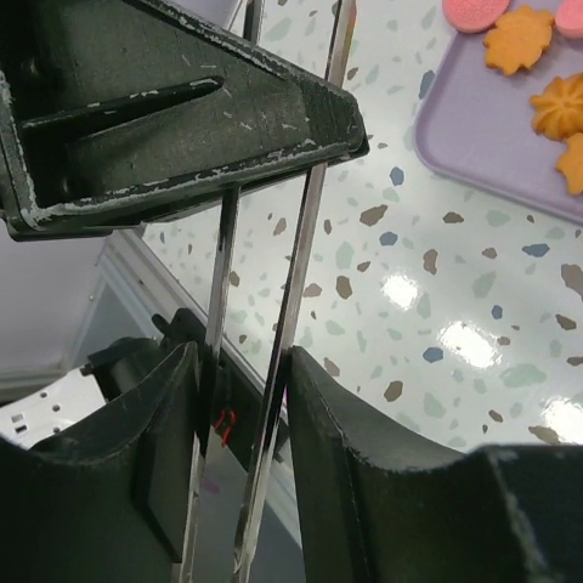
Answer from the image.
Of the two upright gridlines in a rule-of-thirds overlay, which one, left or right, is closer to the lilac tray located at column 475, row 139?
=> right
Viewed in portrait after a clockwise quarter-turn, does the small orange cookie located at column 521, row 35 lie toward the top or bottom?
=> bottom
